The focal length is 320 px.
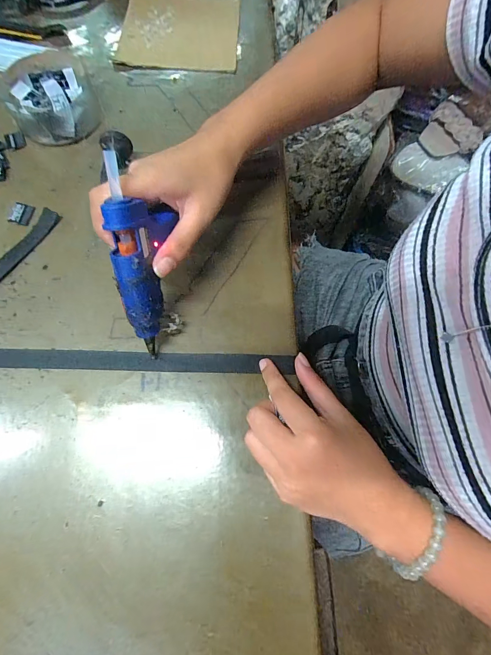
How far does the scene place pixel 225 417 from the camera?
10.26 inches

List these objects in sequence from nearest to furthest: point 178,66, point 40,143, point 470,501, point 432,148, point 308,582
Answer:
point 470,501, point 308,582, point 40,143, point 178,66, point 432,148

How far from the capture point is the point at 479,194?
7.50 inches

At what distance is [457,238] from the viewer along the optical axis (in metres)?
0.201

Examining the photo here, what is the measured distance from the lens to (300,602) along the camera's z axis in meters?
0.221

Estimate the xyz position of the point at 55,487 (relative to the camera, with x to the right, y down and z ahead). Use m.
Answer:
(-0.145, 0.121, 0.239)

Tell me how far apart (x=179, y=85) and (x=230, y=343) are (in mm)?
344

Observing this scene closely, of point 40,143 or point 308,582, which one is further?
point 40,143

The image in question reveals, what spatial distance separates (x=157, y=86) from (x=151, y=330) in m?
0.346

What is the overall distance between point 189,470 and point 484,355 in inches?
8.36

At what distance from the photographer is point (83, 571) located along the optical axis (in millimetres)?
221

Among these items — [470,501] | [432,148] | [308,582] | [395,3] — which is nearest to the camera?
[470,501]

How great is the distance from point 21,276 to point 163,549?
0.884 feet

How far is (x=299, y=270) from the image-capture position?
19.41 inches

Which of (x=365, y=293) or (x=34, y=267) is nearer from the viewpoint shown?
(x=34, y=267)

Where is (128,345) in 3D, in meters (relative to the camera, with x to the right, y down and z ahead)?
(-0.104, 0.016, 0.278)

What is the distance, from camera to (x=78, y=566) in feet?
0.728

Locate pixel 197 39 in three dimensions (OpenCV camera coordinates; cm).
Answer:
(-6.7, -40.2, 43.4)

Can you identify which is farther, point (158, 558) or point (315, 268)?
point (315, 268)

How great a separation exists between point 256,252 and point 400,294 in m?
0.143

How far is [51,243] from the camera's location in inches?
12.14

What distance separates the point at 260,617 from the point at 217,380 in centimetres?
16.5

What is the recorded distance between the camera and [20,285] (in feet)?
0.960
